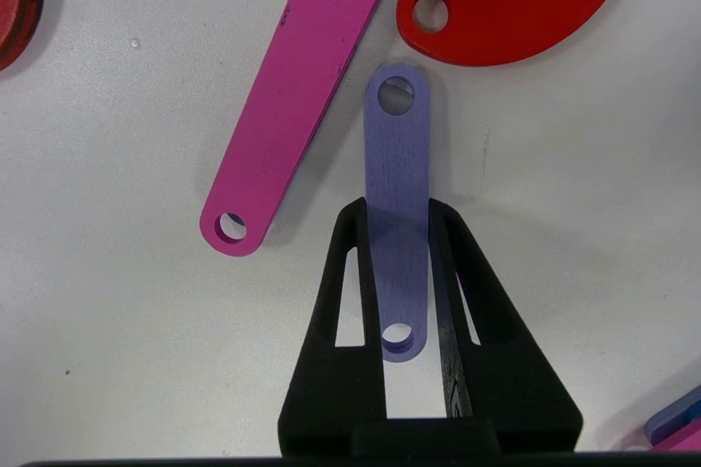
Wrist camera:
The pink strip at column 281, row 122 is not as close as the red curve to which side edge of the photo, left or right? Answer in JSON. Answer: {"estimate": "right"}
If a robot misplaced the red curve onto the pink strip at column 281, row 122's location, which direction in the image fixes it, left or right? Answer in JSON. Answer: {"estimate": "right"}
